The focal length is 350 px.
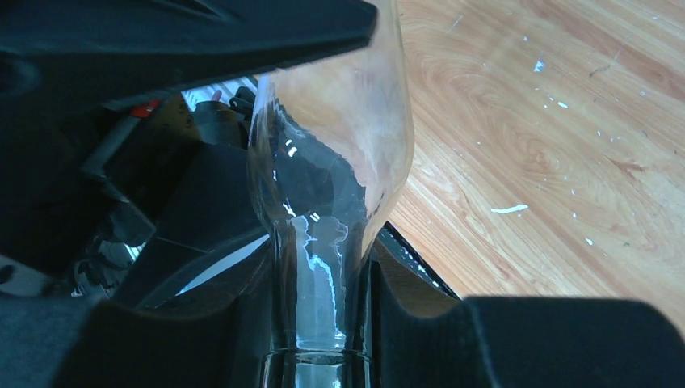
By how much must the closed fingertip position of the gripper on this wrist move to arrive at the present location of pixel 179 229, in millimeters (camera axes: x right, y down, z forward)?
(-65, -3, 4)

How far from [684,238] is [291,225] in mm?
341

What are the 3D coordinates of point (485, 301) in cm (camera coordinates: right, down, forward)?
(1.4, 1.1, 3.4)

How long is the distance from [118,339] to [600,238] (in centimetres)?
37.3

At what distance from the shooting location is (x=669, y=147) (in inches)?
10.76

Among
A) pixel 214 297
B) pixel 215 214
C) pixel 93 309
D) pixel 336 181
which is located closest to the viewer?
pixel 93 309

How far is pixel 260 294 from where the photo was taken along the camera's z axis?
9.0 centimetres

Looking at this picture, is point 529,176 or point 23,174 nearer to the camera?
point 23,174

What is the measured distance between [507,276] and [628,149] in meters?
0.156

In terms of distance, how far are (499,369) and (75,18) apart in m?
0.098

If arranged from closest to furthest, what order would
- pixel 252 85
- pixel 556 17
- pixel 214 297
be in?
pixel 214 297, pixel 556 17, pixel 252 85

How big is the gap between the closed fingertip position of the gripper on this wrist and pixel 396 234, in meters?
0.290

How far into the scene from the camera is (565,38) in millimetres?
302

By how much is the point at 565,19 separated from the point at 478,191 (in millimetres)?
171

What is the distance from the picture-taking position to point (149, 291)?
14.0cm

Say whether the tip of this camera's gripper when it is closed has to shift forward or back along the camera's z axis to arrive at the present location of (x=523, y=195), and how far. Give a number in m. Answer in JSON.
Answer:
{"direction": "forward", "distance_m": 0.190}

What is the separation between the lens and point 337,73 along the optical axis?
0.103 meters

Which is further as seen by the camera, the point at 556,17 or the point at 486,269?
the point at 486,269

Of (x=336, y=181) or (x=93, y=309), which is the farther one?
(x=336, y=181)

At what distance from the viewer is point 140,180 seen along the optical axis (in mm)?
139

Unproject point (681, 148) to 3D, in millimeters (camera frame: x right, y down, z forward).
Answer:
(267, -34, 269)

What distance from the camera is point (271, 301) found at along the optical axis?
0.340 ft

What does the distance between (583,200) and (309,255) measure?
0.314m

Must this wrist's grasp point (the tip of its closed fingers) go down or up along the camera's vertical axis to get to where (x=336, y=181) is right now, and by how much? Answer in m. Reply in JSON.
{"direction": "up", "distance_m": 0.023}

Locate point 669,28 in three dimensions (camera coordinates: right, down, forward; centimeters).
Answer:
(25.3, -12.5, 26.5)

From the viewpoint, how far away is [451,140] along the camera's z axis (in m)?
0.372

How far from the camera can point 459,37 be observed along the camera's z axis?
0.353m
